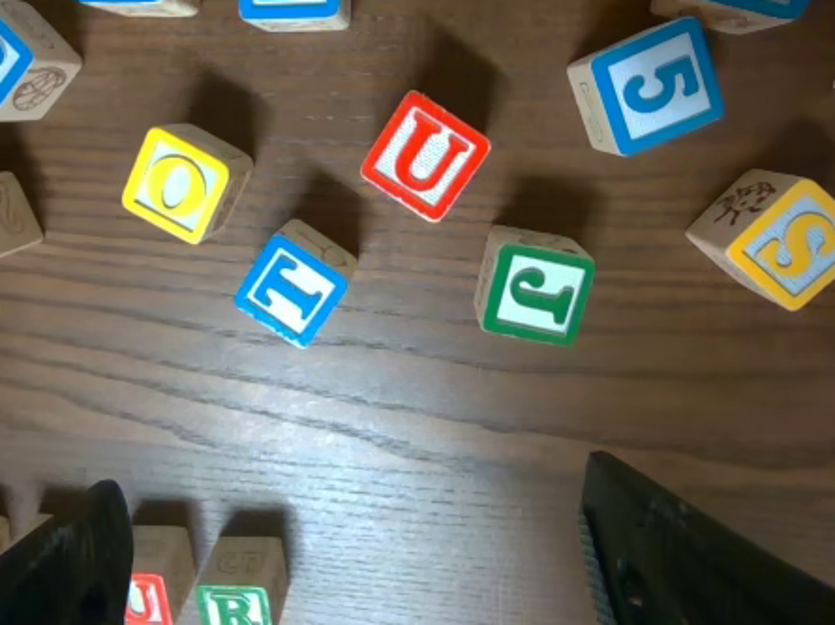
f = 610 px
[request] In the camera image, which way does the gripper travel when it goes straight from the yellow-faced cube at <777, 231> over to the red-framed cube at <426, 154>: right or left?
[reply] Left
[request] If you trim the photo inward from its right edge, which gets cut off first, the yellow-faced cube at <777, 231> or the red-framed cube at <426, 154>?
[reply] The yellow-faced cube
